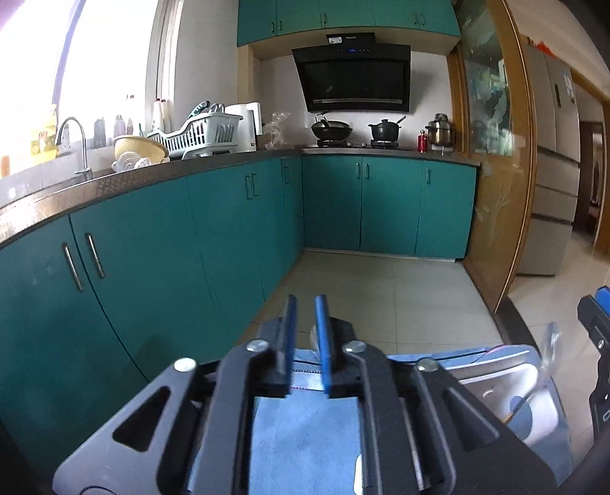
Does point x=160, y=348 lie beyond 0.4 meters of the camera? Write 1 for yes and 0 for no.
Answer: 1
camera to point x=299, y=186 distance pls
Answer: 1.58 meters
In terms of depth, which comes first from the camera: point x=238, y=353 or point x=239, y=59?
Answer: point x=238, y=353
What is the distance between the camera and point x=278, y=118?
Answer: 1.35 meters
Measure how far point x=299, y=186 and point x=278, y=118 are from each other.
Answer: 0.48 meters
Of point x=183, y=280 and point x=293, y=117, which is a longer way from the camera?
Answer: point x=293, y=117
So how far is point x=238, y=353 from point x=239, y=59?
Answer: 2.14 meters
